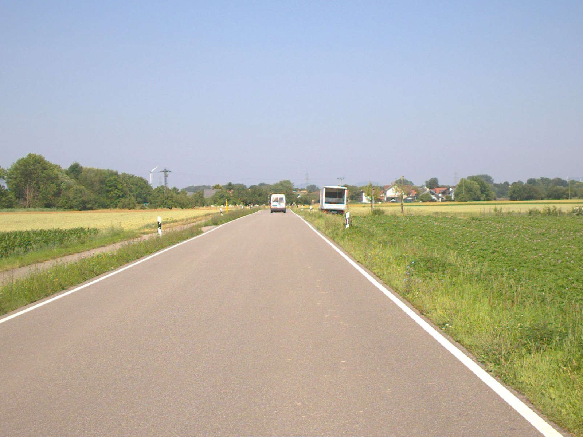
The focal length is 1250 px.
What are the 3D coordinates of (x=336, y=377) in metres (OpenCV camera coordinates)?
(0.38, 1.36, 10.75)

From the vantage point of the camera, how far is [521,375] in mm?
10454

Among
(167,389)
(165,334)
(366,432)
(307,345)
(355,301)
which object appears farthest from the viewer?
(355,301)

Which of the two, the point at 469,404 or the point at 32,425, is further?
the point at 469,404

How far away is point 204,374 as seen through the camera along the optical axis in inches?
421

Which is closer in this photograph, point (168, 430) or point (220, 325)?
point (168, 430)

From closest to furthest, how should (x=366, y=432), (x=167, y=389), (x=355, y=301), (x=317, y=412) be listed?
(x=366, y=432) < (x=317, y=412) < (x=167, y=389) < (x=355, y=301)

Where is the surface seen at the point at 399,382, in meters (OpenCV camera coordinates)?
(0.91, 1.38, 10.52)

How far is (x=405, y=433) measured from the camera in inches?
323

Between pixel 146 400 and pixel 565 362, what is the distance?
360cm

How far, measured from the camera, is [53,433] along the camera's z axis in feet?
27.2

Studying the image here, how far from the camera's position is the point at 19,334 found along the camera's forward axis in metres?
15.1

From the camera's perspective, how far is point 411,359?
38.8 feet

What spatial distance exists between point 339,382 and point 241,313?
6.35m

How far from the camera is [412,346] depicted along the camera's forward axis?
13.0 metres

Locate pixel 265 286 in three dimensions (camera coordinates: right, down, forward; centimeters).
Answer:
(-46, 116, 2158)

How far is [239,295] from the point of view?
769 inches

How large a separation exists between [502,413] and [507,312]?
551cm

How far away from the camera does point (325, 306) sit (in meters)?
17.7

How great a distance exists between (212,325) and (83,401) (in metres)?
5.35

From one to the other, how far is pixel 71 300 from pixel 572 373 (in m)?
11.7

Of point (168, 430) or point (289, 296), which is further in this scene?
point (289, 296)

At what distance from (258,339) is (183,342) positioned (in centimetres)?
81
